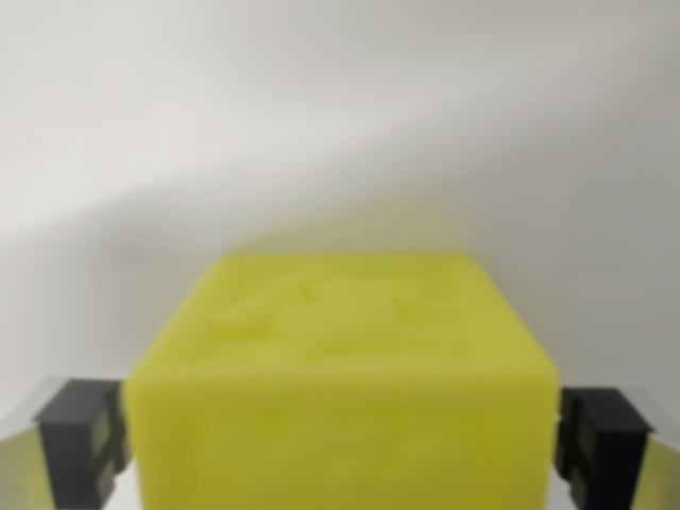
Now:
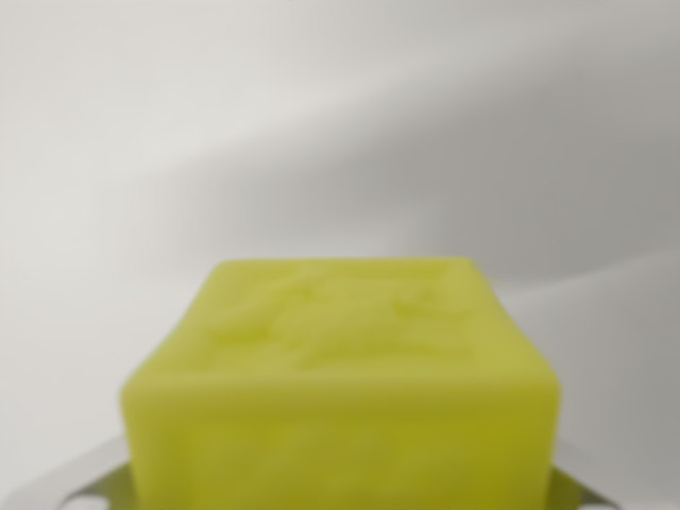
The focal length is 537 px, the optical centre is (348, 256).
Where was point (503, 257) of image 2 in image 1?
[598, 357]
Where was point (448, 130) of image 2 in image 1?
[516, 150]
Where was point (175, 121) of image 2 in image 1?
[47, 135]
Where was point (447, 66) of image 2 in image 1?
[519, 39]
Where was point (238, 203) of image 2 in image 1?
[161, 270]
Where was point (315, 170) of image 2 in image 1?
[288, 217]
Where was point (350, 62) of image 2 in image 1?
[347, 32]
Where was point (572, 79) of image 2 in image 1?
out of view
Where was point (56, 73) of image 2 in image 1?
out of view
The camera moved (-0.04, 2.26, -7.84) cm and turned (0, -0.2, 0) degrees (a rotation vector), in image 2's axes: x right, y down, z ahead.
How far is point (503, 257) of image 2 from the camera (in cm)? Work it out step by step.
Same point in image 1: (598, 357)
Lens distortion: small
Corrected for the turn = (598, 357) rotated by (0, 0.2, 0) degrees = (600, 357)
Disparity in y = 357 - 257 = 100 px
Pixels from centre = 357 - 256 = 101 px
Depth = (focal length * move down - pixels from centre * move ahead) / disparity = (537 * 2.26 - 101 * (-7.84)) / 100 = (1213.62 - (-791.84)) / 100 = 2005.46 / 100 = 20.1 cm
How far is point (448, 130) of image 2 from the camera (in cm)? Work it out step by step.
Same point in image 1: (516, 150)
Lens distortion: small
Corrected for the turn = (516, 150) rotated by (0, 0.2, 0) degrees = (518, 150)
Disparity in x = 518 - 448 = 70 px
Pixels from centre = 518 - 348 = 170 px
Depth = (focal length * move right - pixels from centre * move ahead) / disparity = (537 * (-0.04) - 170 * (-7.84)) / 70 = (-21.48 - (-1332.8)) / 70 = 1311.32 / 70 = 18.7 cm
